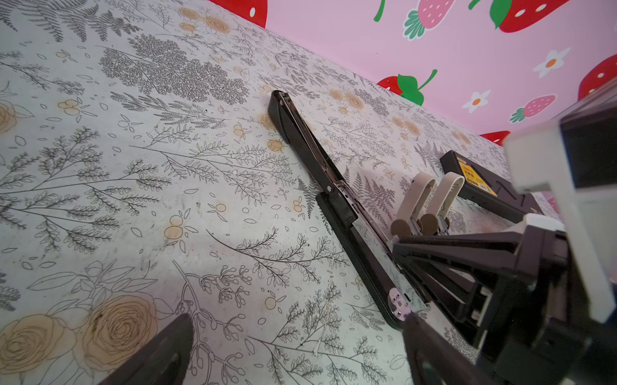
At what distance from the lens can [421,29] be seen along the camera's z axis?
454mm

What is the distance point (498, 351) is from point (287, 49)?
0.468 metres

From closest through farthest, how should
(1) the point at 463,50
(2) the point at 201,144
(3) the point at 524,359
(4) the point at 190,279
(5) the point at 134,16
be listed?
(3) the point at 524,359 < (4) the point at 190,279 < (2) the point at 201,144 < (5) the point at 134,16 < (1) the point at 463,50

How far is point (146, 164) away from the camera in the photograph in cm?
19.1

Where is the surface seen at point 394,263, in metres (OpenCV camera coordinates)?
(0.093, 0.057, 0.212)

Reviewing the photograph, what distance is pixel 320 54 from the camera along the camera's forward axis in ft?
1.592

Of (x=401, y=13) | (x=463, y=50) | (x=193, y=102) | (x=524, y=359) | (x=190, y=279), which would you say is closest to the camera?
(x=524, y=359)

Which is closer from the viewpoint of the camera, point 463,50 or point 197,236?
point 197,236

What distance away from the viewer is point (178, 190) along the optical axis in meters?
0.191

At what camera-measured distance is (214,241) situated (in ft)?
0.597

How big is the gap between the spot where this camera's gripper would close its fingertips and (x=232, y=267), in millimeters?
100

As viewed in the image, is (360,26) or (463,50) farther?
(463,50)

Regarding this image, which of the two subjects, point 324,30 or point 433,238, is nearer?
point 433,238

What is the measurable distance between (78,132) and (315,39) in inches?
17.68

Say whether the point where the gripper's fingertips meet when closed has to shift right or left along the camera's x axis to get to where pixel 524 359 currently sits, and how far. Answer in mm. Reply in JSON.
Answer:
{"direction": "right", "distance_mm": 117}

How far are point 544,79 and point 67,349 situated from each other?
3.061ft

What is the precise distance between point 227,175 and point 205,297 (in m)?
0.108

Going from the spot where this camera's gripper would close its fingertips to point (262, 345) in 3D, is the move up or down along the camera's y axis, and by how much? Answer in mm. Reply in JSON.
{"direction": "down", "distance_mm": 48}

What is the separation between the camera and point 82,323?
12.8cm

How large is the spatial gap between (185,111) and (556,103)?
92.3cm

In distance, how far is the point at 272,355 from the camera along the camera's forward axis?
15.9 centimetres

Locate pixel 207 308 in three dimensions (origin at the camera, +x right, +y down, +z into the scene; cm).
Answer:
(-6.7, 7.2, 15.7)

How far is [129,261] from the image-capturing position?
152mm

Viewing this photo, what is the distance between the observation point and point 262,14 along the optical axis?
0.430 m

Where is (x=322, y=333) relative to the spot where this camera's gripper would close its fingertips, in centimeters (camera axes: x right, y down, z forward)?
(2.0, 5.3, 8.6)

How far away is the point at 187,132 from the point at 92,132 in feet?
0.243

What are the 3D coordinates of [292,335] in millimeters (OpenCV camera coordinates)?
(-6, 99, 171)
